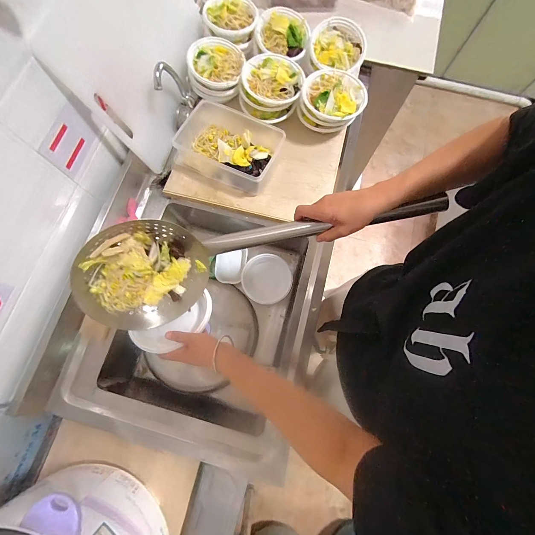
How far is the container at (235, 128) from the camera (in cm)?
70.4
